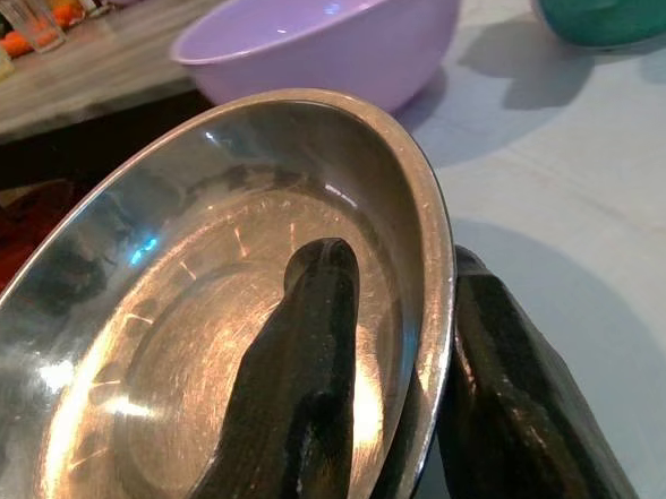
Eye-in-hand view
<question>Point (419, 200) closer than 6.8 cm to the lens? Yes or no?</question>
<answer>No.</answer>
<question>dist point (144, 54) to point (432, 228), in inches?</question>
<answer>20.6 in</answer>
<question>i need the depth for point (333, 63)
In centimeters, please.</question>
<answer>It's 16.4 cm away.</answer>
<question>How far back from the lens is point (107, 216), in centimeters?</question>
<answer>Approximately 18.0 cm.</answer>
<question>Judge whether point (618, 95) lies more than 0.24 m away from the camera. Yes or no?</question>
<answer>No.</answer>
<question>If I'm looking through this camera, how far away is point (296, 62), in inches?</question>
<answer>6.3 in.</answer>
